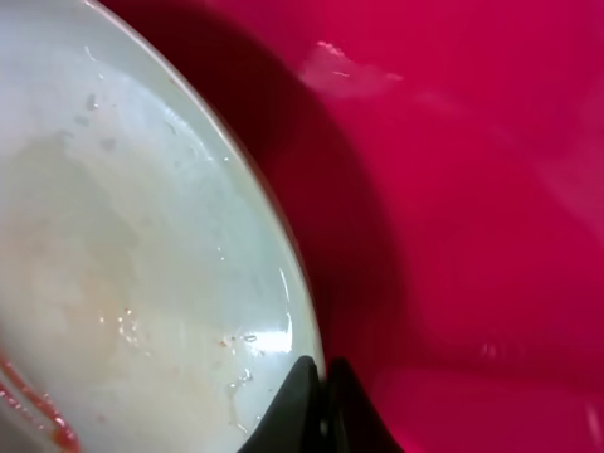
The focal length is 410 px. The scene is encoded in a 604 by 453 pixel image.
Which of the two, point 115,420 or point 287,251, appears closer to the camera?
point 287,251

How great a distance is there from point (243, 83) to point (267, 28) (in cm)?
1.3

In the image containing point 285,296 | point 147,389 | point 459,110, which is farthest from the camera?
point 147,389

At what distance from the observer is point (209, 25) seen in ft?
0.305

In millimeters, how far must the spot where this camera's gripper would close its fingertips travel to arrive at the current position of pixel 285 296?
20

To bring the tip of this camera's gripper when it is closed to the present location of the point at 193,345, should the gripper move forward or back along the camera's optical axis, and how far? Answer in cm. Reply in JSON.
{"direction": "forward", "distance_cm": 2.1}

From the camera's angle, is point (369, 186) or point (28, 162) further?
point (28, 162)

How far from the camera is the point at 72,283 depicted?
0.126 meters

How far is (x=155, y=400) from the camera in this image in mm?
128

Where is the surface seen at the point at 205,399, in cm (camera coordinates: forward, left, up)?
(12.0, 2.8, -5.0)

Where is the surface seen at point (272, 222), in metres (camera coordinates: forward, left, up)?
(0.096, 0.007, 0.001)

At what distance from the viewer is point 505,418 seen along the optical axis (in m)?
0.093

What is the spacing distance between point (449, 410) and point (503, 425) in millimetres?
13

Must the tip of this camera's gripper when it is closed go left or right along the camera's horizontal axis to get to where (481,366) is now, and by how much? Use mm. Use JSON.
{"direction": "right", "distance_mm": 37}

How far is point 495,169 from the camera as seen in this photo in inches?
3.15

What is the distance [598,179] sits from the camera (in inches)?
2.92

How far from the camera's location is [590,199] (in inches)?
2.97

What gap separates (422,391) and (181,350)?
67 millimetres

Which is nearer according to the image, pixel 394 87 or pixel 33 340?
pixel 394 87

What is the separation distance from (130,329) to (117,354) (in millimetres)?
12

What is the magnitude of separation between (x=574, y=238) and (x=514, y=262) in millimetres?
12

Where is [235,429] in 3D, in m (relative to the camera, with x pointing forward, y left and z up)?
(0.119, 0.019, -0.059)

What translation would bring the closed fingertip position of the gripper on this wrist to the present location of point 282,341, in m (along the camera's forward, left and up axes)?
(0.009, 0.009, 0.005)

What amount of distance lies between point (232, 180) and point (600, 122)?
0.076 meters

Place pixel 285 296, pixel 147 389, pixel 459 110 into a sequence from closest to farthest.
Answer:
pixel 459 110, pixel 285 296, pixel 147 389

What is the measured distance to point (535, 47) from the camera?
0.072m

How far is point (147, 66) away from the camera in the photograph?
0.096 meters
